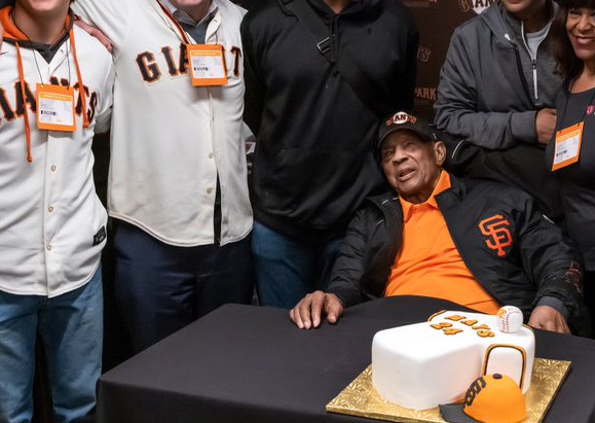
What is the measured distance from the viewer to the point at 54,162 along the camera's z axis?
241 centimetres

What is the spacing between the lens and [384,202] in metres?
2.54

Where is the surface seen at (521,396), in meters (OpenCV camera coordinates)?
(0.36, 0.30, 1.53)

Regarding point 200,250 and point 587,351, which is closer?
point 587,351

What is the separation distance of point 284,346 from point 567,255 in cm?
80

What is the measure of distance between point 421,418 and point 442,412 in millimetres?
38

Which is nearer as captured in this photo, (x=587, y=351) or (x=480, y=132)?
(x=587, y=351)

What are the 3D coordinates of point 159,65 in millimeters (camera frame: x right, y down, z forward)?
(-366, -388, 2588)

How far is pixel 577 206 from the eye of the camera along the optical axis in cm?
236

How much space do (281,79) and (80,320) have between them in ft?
2.78

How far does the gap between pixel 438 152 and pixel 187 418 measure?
44.1 inches

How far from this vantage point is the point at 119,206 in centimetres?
263

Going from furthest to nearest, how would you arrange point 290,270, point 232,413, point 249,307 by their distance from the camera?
1. point 290,270
2. point 249,307
3. point 232,413

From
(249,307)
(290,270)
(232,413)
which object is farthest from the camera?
(290,270)

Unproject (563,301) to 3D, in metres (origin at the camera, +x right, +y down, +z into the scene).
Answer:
(0.62, 0.21, 2.22)

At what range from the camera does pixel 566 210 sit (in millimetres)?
2403

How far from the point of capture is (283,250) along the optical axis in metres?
2.76

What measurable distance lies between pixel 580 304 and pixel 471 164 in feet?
1.87

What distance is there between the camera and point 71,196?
244 centimetres

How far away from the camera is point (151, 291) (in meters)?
2.66

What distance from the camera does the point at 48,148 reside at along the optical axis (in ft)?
7.87

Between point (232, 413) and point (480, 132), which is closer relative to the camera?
point (232, 413)

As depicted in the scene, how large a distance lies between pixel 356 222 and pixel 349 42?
51cm
